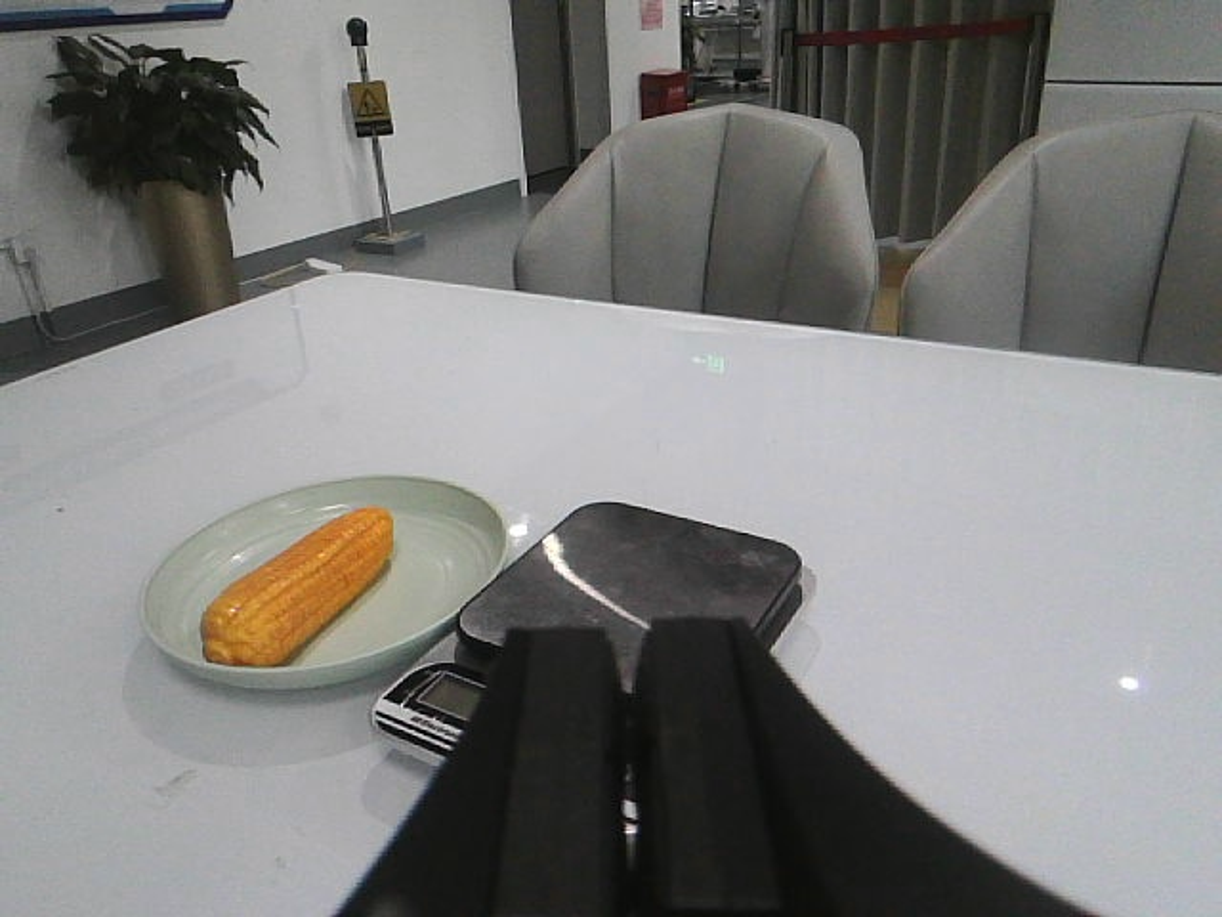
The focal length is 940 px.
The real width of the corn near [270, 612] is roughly 4 centimetres.
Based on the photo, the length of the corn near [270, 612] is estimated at 12 centimetres.
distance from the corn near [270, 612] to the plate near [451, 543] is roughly 13 centimetres
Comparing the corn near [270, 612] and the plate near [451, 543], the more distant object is the plate.
